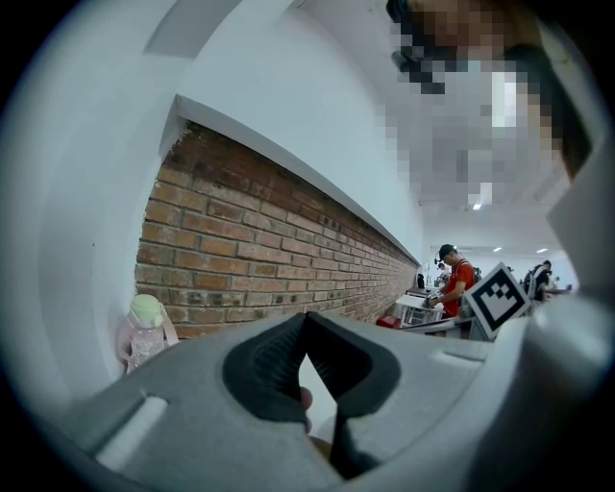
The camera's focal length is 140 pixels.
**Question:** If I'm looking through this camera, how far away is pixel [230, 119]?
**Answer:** 284 millimeters

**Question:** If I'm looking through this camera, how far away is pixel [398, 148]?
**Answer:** 1394 millimeters

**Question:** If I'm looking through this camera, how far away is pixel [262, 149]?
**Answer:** 416 millimeters

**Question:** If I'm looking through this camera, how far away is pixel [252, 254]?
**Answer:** 500 millimeters

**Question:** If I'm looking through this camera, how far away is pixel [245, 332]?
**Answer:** 74 millimeters

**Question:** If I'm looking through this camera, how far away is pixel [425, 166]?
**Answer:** 2039 millimeters

